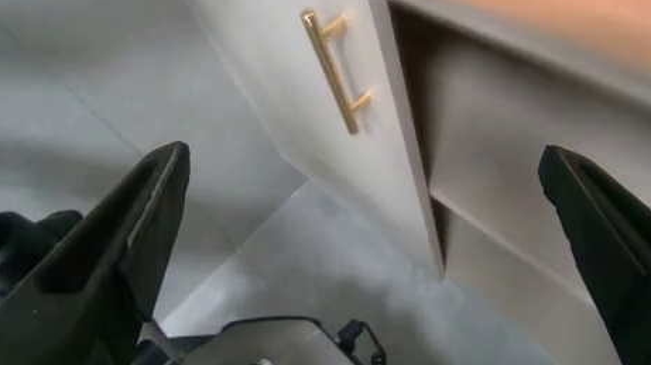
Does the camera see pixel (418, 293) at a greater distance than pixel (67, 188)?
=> Yes.
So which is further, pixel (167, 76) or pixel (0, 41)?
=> pixel (167, 76)
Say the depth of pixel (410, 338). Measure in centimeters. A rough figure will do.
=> 87
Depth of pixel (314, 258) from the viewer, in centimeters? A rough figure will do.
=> 102
